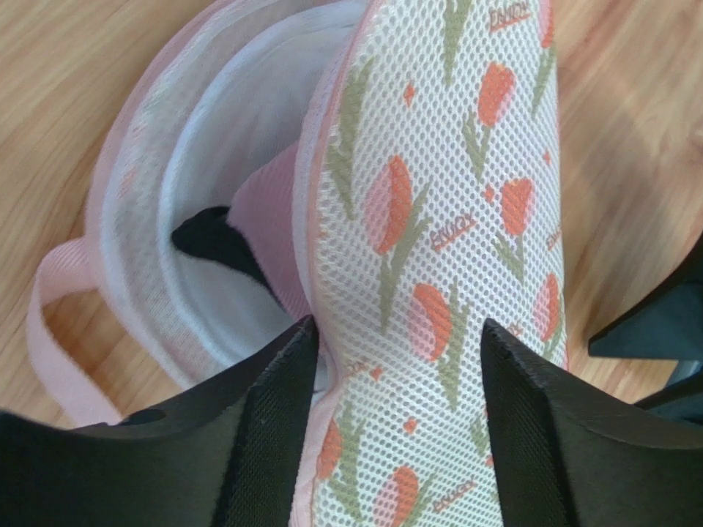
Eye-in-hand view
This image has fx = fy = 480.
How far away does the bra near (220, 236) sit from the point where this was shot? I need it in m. about 0.158 m
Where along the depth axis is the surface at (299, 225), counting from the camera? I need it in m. about 0.138 m
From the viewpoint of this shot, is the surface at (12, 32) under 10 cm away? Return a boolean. false
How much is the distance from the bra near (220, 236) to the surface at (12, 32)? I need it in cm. about 8.5 cm
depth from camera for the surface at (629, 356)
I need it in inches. about 11.1 in
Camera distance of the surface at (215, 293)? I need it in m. about 0.184 m
